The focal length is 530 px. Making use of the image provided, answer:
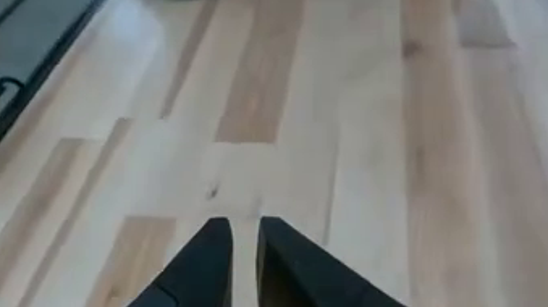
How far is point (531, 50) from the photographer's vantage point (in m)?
0.44

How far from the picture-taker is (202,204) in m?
0.35

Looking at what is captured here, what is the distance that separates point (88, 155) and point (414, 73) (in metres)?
0.27

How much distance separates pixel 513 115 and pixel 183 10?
336 millimetres

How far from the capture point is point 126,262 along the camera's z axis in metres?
0.32

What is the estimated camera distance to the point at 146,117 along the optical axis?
42.7 centimetres

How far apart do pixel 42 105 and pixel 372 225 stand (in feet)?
1.02

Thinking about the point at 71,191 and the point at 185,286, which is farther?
the point at 71,191

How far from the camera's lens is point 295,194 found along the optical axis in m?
0.35

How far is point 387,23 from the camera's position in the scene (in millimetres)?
491

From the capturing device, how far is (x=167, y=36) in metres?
0.52

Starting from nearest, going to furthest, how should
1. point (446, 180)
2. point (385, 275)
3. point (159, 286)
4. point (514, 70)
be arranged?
1. point (159, 286)
2. point (385, 275)
3. point (446, 180)
4. point (514, 70)

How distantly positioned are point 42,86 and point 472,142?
37.6cm

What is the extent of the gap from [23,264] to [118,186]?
8.5 centimetres

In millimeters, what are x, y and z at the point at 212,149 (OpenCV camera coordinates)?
(-47, -3, 390)

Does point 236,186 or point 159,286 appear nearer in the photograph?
point 159,286

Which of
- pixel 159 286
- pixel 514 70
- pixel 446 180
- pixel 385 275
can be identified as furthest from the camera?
pixel 514 70

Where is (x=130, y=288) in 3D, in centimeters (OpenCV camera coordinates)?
(-8.7, 8.2, 30.6)

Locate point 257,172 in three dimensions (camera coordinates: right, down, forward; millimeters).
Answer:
(-13, 13, 369)

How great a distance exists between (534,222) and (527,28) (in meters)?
0.21

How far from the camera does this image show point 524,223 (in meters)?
0.32

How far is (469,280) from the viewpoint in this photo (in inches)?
11.71

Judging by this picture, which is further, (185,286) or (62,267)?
(62,267)
